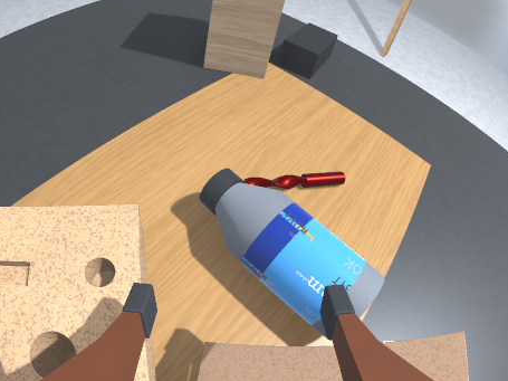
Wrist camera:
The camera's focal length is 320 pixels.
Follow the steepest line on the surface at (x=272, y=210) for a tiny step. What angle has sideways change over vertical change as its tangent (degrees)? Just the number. 85
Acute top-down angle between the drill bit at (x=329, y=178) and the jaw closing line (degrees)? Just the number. 13
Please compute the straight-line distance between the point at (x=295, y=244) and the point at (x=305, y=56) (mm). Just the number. 269
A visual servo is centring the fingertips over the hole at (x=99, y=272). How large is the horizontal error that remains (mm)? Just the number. 65
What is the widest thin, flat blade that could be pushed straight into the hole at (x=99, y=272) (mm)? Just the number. 16
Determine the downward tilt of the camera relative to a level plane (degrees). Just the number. 51
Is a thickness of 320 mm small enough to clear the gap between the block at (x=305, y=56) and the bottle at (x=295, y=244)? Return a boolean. false
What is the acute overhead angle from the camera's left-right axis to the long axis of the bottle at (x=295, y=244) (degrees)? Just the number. 42
